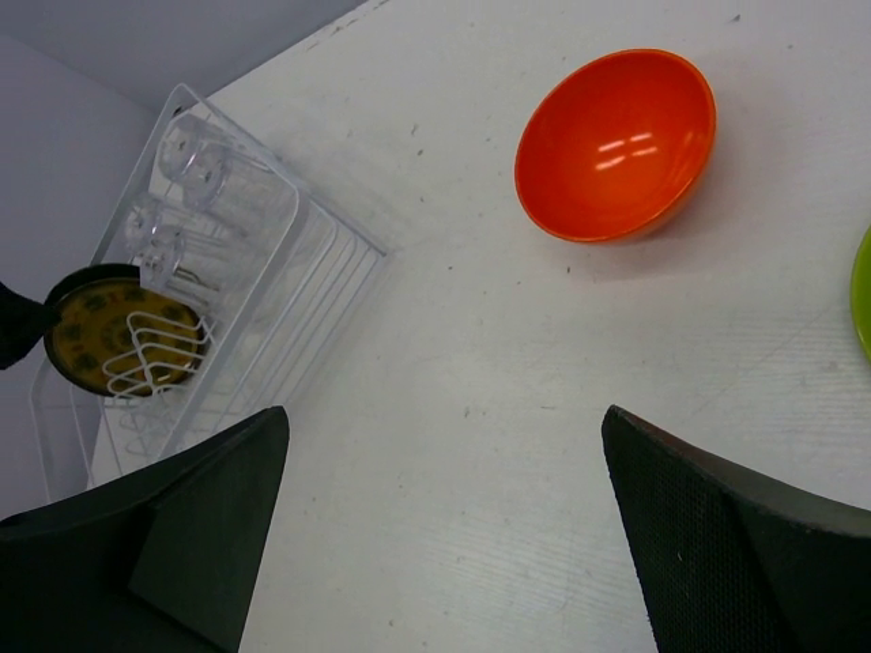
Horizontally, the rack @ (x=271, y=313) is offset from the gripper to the left.
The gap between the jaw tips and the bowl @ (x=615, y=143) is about 238 millimeters.
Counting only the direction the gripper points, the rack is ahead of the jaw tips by 282 millimeters.
